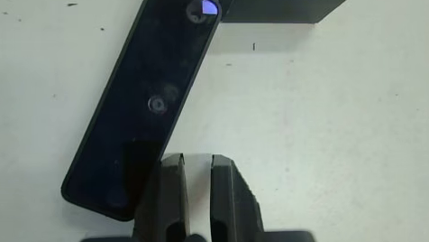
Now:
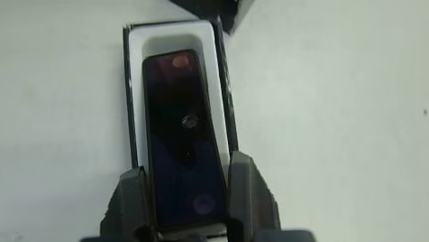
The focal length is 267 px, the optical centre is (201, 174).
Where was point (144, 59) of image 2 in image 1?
moved
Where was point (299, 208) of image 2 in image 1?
[376, 11]
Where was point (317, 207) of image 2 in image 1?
[393, 13]
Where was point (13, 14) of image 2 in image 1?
out of view
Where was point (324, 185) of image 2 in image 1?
out of view
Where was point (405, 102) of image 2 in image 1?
out of view
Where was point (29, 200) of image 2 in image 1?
out of view
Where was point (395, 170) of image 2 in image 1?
out of view
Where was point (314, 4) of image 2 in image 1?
out of view
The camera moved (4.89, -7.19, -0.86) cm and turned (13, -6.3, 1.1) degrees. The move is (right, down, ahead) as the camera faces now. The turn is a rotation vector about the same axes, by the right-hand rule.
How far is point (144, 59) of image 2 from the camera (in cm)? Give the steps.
In image 1: it moved, so can't triangulate
Estimated depth ≈ 13.0 cm
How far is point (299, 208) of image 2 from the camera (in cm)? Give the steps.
In image 1: (376, 11)
Lens distortion: small
Without the rotation = (376, 11) rotated by (-13, 6.3, -1.1) degrees = (396, 73)
Shift in y = 73 − 208 = -135 px
Pixels from centre = 73 − 174 = -101 px
Depth = (focal length × move down − pixels from centre × move ahead) / shift = (267 × (-7.19) − (-101) × (-0.86)) / (-135) = (-1919.73 − 86.86) / (-135) = -2006.59 / (-135) = 14.9 cm
